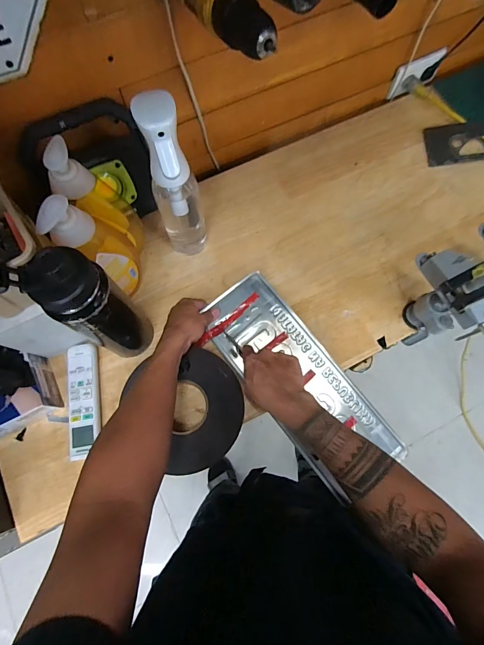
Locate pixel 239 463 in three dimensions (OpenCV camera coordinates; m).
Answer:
(-0.010, 0.537, 1.275)

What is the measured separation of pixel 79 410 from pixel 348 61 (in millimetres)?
807

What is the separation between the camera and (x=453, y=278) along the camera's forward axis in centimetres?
44.5

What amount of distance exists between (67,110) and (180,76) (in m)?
0.18

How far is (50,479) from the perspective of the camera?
517 mm

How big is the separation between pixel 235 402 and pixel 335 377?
0.560 ft

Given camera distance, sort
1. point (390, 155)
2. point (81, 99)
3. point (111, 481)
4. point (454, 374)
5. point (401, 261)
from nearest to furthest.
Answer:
point (111, 481)
point (81, 99)
point (401, 261)
point (390, 155)
point (454, 374)

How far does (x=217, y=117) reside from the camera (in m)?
0.61

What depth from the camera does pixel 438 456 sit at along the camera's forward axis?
127.5 cm

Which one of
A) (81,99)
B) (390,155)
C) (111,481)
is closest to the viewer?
(111,481)

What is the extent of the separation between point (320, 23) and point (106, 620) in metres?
0.82

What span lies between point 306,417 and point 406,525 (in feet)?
0.46

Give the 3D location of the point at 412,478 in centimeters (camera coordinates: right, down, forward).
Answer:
(18.1, 16.6, 35.6)

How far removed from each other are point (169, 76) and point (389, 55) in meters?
0.47

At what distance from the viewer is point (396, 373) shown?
4.267 feet

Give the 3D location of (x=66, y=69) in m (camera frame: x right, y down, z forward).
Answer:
(-0.233, -0.336, 0.444)

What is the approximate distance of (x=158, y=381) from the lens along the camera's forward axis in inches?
15.74

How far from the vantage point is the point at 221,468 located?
1.26 metres

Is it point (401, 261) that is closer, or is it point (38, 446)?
point (38, 446)

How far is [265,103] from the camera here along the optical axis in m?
0.64

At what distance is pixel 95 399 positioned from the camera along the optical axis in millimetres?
533

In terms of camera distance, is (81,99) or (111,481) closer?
(111,481)

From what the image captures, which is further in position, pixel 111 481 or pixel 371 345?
pixel 371 345
